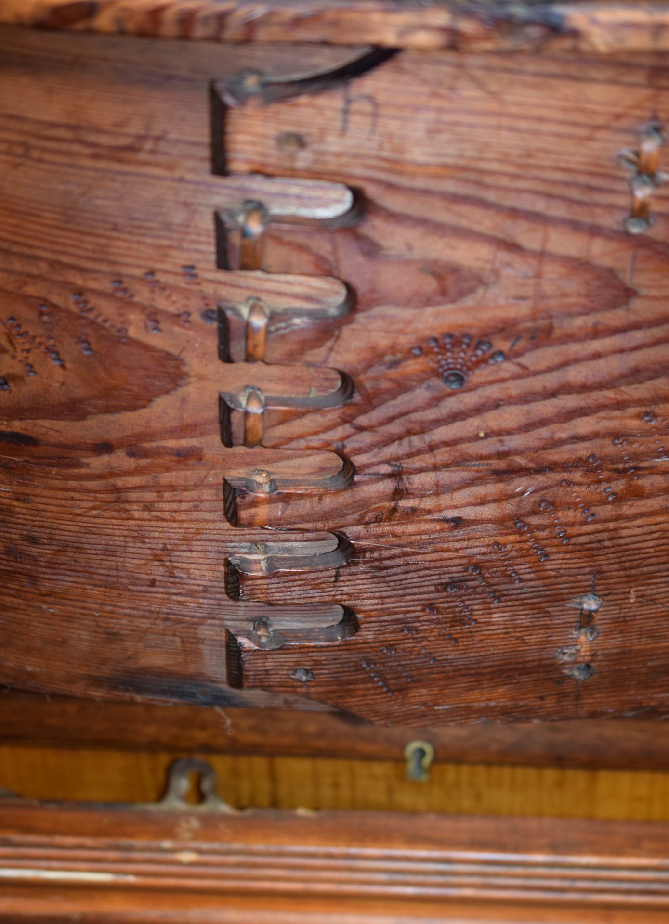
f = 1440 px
- depth separation the wood peg seen at (x=252, y=234) to point (x=178, y=661): 18.0 centimeters
- point (x=572, y=498) distance to camera: 84.9 centimeters
- point (x=94, y=331) compared to point (x=654, y=19), nearer: point (x=654, y=19)
- line length point (x=178, y=661) to the wood peg seen at (x=252, y=234): 31.3 centimeters
- 3D distance between point (x=572, y=498) and point (x=94, y=331): 29.4 centimeters
